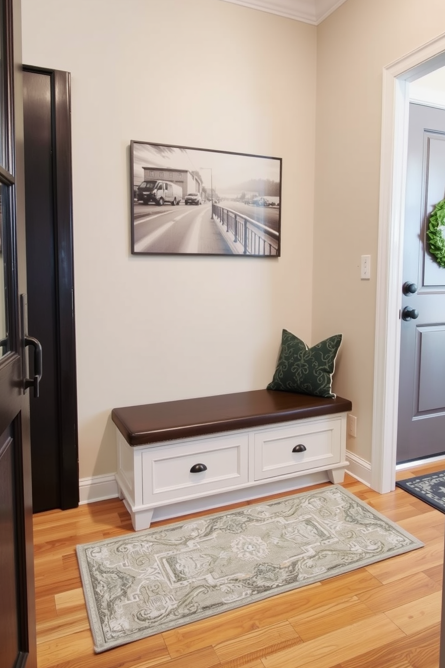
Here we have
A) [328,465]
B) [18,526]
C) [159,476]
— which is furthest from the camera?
[328,465]

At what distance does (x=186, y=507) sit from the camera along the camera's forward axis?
7.26 ft

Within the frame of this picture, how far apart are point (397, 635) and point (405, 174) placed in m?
1.98

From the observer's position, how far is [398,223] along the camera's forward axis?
2.30 meters

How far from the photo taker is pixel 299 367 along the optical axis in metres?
2.61

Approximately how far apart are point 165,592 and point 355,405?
4.70ft

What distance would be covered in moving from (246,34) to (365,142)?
35.9 inches

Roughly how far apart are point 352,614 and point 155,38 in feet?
8.83

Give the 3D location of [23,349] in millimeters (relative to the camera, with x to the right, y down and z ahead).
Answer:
(-492, 38, 1125)

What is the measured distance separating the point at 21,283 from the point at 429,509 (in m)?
2.15

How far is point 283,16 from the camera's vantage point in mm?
2636

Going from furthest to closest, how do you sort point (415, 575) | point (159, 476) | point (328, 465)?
point (328, 465)
point (159, 476)
point (415, 575)

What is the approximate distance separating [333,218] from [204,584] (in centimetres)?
202

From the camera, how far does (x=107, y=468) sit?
2.39 meters

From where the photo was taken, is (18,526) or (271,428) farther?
(271,428)

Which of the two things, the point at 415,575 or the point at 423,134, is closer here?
the point at 415,575

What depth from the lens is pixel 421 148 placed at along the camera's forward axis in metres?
2.59

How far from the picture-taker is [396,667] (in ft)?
4.39

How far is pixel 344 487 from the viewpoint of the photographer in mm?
2490

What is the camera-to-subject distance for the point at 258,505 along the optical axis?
7.46 feet

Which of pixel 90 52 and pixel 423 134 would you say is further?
pixel 423 134

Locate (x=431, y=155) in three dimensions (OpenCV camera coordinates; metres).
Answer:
(1.20, -1.03, 2.62)

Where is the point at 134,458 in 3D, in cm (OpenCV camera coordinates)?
(-39, 56, 203)
